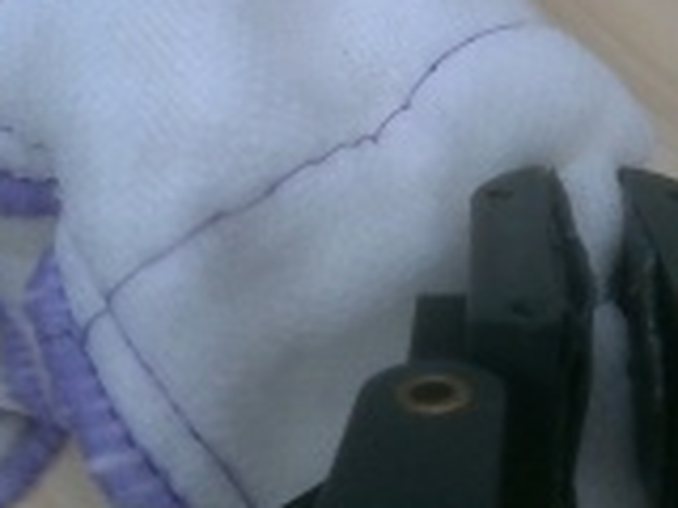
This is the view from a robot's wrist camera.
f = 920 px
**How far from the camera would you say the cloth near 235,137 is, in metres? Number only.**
0.096

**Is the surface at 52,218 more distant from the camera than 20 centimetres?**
no

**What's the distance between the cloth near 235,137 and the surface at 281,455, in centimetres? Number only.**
3.2

